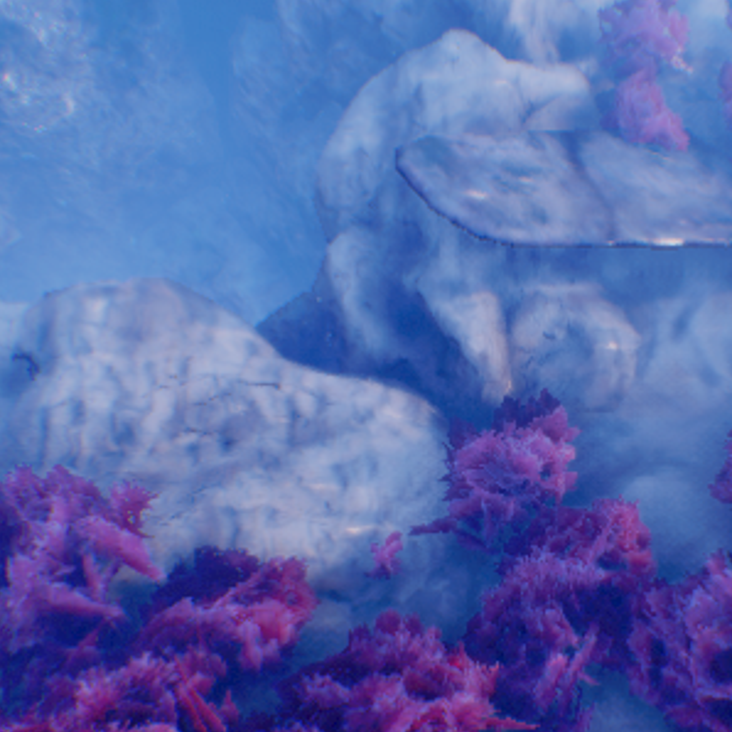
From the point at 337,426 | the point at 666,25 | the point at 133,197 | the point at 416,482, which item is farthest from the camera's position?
the point at 133,197

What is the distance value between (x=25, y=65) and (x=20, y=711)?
36.7 ft

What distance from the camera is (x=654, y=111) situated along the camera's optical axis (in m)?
9.34

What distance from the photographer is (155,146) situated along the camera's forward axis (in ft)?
49.2

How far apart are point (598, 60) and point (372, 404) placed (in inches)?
223

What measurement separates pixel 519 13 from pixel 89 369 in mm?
6753

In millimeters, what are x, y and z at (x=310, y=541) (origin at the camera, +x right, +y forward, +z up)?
(-425, 6712, -1508)

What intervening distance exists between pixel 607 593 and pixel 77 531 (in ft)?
13.0

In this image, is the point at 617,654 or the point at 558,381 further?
the point at 558,381

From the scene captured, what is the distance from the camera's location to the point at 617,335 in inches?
312

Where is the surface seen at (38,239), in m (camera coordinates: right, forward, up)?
(-5.48, 15.40, 2.06)

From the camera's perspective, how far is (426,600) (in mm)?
6191

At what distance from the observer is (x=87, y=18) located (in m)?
13.9

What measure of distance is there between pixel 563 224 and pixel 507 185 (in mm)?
713

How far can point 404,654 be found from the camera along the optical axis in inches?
204

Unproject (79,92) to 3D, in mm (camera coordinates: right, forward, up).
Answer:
(-4270, 14028, 4165)

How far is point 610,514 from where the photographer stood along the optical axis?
5709mm

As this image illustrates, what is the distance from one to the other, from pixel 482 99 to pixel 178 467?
552 centimetres

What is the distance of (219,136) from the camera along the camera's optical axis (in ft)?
51.3

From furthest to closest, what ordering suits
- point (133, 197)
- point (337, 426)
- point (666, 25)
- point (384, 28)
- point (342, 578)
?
point (133, 197), point (384, 28), point (666, 25), point (337, 426), point (342, 578)

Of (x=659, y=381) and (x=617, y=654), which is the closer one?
(x=617, y=654)

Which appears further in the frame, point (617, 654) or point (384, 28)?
point (384, 28)

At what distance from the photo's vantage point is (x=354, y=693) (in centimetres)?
486
